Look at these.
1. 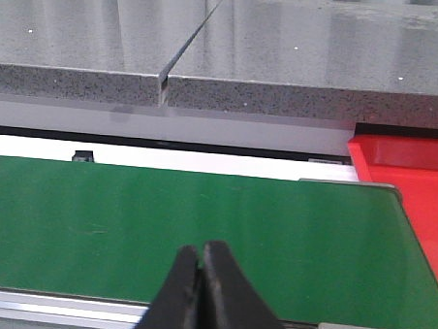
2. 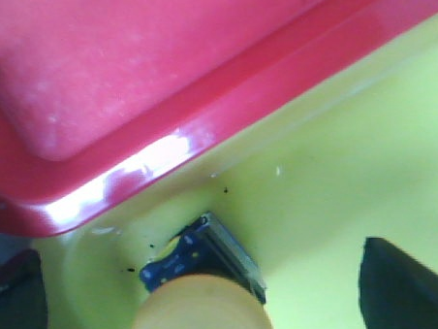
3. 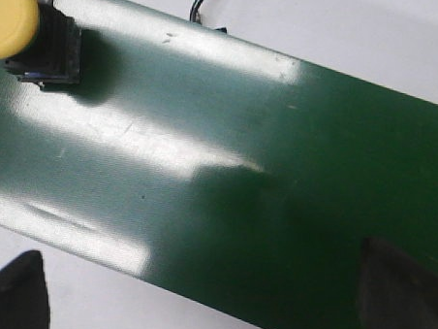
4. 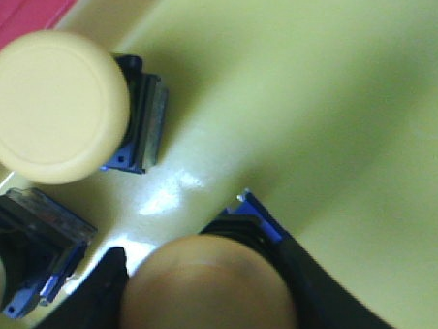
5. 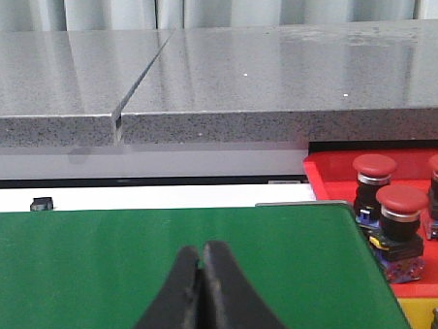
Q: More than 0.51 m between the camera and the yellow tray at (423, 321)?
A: No.
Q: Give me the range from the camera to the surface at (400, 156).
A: Approximately 0.547 m.
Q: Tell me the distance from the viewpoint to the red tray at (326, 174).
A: Approximately 0.559 m.
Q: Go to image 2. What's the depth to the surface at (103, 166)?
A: Approximately 0.160 m.
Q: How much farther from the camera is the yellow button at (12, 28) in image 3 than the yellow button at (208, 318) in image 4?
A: 0.108 m.
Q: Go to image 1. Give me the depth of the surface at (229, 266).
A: Approximately 0.101 m.
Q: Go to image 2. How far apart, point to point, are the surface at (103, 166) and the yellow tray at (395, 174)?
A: Approximately 0.113 m.
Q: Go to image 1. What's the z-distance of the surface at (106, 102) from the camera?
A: Approximately 0.553 m.
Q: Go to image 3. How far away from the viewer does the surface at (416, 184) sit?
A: Approximately 0.259 m.
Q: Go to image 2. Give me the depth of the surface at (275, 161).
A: Approximately 0.190 m.
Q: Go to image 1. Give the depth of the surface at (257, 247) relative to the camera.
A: Approximately 0.308 m.
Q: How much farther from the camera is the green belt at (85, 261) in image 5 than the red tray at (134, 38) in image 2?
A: 0.143 m.
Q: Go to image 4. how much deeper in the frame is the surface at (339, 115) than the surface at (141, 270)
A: Approximately 0.087 m.
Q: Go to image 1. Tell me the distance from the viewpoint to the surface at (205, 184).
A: Approximately 0.370 m.
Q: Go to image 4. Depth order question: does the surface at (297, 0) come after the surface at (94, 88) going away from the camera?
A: Yes.
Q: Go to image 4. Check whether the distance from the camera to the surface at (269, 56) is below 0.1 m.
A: No.
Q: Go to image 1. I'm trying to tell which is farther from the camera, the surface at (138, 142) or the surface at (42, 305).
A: The surface at (138, 142).
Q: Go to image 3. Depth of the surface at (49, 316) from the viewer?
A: Approximately 0.115 m.
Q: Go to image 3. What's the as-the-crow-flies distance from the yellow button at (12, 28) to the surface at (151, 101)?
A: Approximately 0.086 m.
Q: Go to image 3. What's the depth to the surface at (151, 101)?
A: Approximately 0.264 m.
